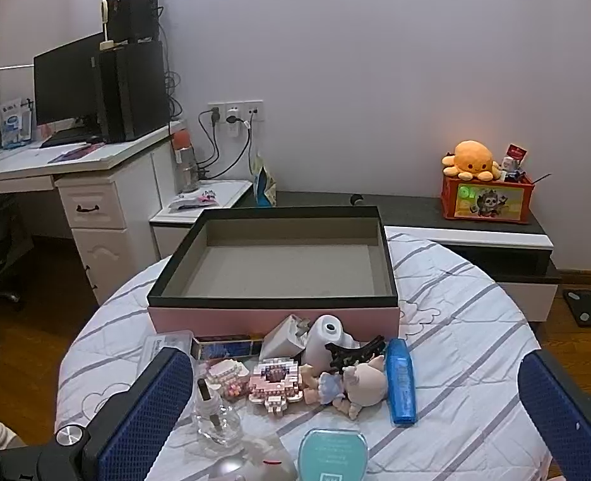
> Quick one: how much further out is the blue tube at [400, 382] than the round table at [462, 442]? Use a full sentence.
The distance from the camera to the blue tube at [400, 382] minus the distance to the round table at [462, 442] comes out to 0.060 m.
> Quick one: depth of the pink brick model at [274, 383]? Use a full sentence.
The depth at the pink brick model at [274, 383] is 0.346 m.
> Estimate the distance that separates the blue tube at [400, 382] and the point at [578, 74]. Reply in plain English.
Straight-line distance, the blue tube at [400, 382] to the point at [578, 74]: 1.495 m.
> Find the depth of the piglet doll at [364, 382]. Use a full sentence.
The piglet doll at [364, 382] is at a depth of 0.324 m.
> What's the distance to the teal heart-shaped case at [331, 467] from the camera position? Use a full sentence.
In this image, the depth of the teal heart-shaped case at [331, 467] is roughly 0.255 m.
> The point at [158, 410] and the low cabinet at [487, 233]: which of them is farther from the lens? Use a full sentence.
Checking the point at [158, 410] against the low cabinet at [487, 233], the farther from the camera turns out to be the low cabinet at [487, 233].
> what depth is the point at [276, 0] at
Use a full sentence.
The point at [276, 0] has a depth from the camera of 1.303 m.
> Let me know the depth of the point at [533, 308]. Use a full sentence.
From the lens, the point at [533, 308] is about 1.224 m away.
